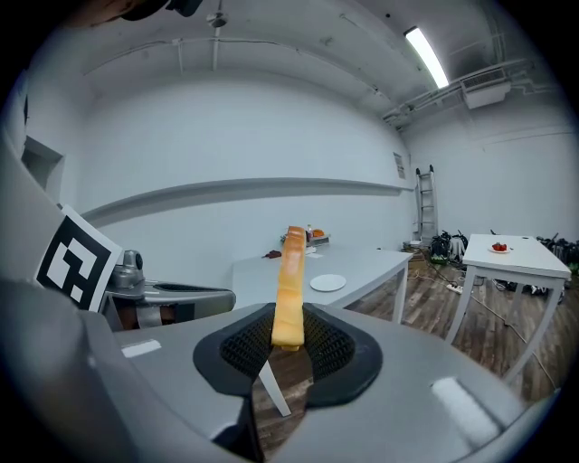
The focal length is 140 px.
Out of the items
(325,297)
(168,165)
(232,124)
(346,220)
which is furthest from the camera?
(346,220)

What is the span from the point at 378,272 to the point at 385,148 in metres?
2.52

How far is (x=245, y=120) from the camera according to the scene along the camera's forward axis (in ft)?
3.56

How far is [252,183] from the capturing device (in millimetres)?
1238

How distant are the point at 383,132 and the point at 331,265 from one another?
9.185 ft

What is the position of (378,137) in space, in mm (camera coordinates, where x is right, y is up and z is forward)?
(1548, 1673, 1845)

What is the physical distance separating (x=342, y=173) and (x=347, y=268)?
1259mm

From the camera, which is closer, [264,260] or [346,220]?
[264,260]

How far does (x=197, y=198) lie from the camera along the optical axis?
1.09 m

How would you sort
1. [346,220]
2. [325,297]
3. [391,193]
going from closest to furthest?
[325,297] → [346,220] → [391,193]

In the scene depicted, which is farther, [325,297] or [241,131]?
[241,131]

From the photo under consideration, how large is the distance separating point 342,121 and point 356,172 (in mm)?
780

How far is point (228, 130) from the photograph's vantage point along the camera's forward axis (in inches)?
40.68

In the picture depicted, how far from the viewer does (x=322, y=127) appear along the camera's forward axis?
140.3 centimetres

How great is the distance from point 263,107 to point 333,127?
899 mm

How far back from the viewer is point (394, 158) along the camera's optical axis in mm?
2017

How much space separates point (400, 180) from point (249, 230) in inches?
107.98

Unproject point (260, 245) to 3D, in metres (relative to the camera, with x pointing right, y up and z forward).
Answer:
(-0.281, -0.120, 1.289)

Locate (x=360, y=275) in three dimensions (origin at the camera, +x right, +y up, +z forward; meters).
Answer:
(0.321, -0.192, 0.565)

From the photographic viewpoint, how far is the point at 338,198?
5.397 feet

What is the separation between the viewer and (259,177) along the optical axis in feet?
3.76

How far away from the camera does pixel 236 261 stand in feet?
3.90

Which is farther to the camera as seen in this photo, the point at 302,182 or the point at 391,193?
the point at 391,193
